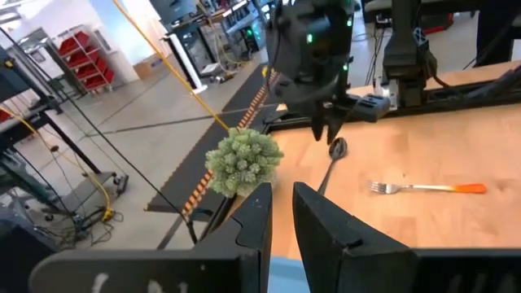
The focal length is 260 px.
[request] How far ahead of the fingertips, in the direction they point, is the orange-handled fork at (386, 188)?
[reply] 307 mm from the fingertips.
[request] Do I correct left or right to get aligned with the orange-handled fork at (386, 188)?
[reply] Right!
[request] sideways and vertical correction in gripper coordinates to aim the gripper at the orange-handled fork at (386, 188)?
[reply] You'd move 202 mm to the right and 162 mm down.
